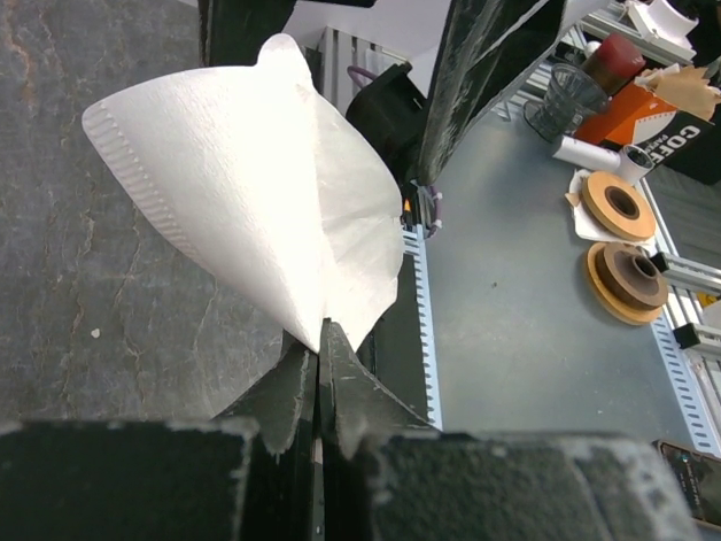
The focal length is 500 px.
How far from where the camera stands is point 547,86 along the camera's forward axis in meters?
0.849

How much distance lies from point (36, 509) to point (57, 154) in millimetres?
494

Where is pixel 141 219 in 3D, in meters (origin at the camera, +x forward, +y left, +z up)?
(0.436, 0.199, 0.046)

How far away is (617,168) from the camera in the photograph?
0.786m

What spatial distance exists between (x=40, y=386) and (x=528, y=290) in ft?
1.665

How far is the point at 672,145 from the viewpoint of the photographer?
2.613 ft

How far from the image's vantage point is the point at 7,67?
456 millimetres

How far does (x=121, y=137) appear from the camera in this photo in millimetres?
99

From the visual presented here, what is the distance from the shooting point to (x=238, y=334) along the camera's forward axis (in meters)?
0.421

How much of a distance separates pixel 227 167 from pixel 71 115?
0.454 metres

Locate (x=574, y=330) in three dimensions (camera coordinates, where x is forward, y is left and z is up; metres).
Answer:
(0.602, -0.251, -0.070)

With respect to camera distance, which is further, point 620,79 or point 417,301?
point 620,79

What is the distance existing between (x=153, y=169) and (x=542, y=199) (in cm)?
68.6

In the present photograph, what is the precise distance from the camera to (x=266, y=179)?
4.23 inches

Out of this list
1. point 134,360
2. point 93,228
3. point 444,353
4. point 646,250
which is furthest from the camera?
point 646,250

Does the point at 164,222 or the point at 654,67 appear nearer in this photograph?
the point at 164,222

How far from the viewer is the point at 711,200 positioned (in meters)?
2.850

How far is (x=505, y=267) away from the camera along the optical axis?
0.609m

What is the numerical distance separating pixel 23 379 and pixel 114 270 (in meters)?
0.108

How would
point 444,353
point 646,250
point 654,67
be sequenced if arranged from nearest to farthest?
1. point 444,353
2. point 646,250
3. point 654,67

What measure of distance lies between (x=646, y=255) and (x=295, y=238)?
749 mm

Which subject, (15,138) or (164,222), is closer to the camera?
(164,222)

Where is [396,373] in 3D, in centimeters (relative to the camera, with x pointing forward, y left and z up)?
(46.5, -3.3, -9.6)
